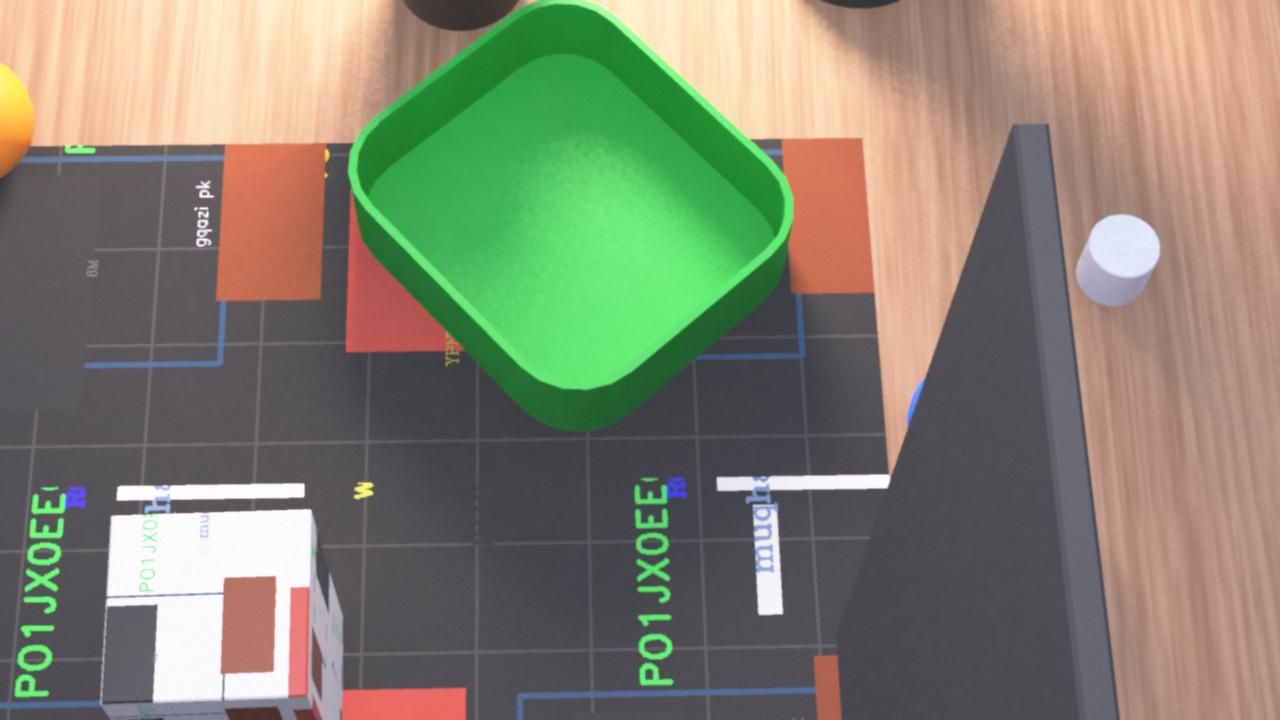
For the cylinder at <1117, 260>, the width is 1.2 inches.
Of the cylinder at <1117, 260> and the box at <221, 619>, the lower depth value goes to the box.
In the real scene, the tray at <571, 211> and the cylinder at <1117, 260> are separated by 9.8 inches, point to point.
